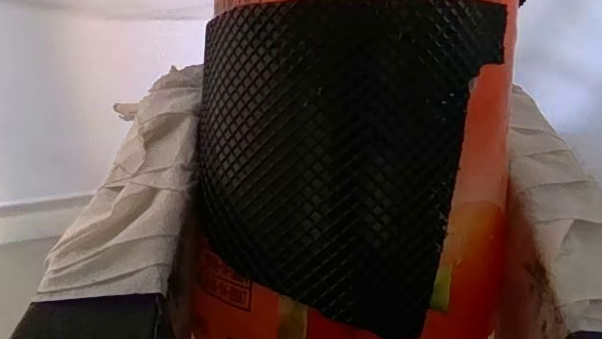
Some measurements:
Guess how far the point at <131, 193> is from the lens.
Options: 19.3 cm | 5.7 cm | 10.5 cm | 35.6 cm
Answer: 10.5 cm
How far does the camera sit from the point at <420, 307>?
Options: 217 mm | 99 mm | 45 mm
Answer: 99 mm
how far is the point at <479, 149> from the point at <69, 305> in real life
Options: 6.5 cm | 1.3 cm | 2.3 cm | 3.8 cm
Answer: 6.5 cm
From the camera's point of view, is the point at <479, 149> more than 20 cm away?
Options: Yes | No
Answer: No
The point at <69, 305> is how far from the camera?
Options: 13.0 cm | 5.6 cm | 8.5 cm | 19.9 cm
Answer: 8.5 cm
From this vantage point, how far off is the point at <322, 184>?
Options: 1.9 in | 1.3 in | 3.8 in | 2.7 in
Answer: 3.8 in
